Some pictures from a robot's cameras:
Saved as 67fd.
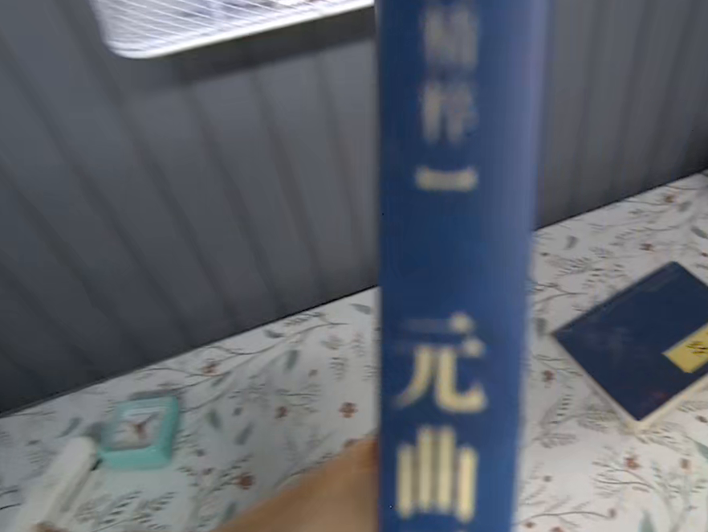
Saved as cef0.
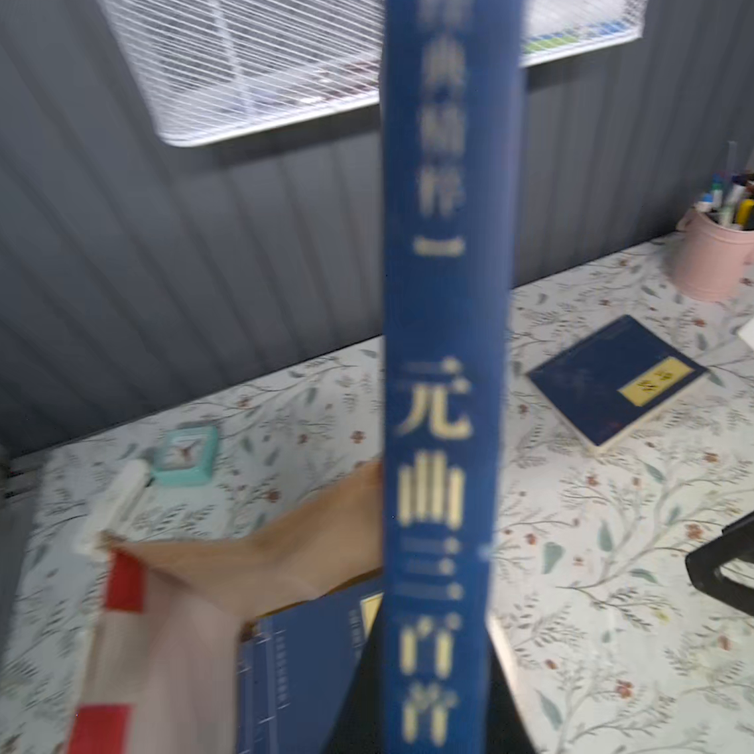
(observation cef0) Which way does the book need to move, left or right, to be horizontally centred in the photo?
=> left
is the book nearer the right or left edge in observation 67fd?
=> right
